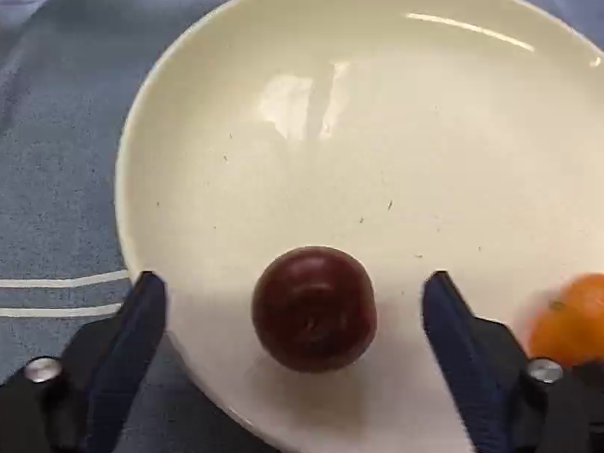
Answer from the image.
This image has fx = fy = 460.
To reach the orange fruit near (x=593, y=318), the white plate near (x=420, y=124) would have to move horizontally in the image, toward the right.
compared to the white plate near (x=420, y=124), the small red tomato near (x=313, y=308) is more to the left in this shot.
Pushing the white plate near (x=420, y=124) to the orange fruit near (x=593, y=318) moves it, in depth from the camera, closer
Sliding the small red tomato near (x=313, y=308) over to the white plate near (x=420, y=124) would move it in the image in this vertical direction: up.
toward the white plate near (x=420, y=124), the camera-relative depth direction for the small red tomato near (x=313, y=308): farther
Vertical direction of the white plate near (x=420, y=124) from the orange fruit near (x=593, y=318) in the frame: up
